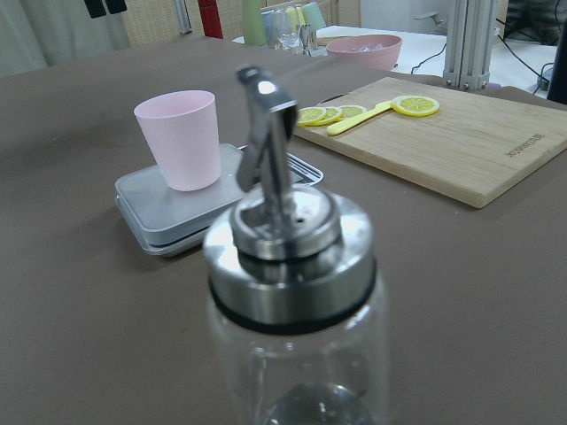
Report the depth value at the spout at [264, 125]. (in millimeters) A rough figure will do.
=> 115mm.
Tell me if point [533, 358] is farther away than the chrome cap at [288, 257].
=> Yes.
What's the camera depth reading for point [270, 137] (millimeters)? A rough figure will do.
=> 117mm.
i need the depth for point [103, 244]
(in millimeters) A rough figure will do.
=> 423mm.
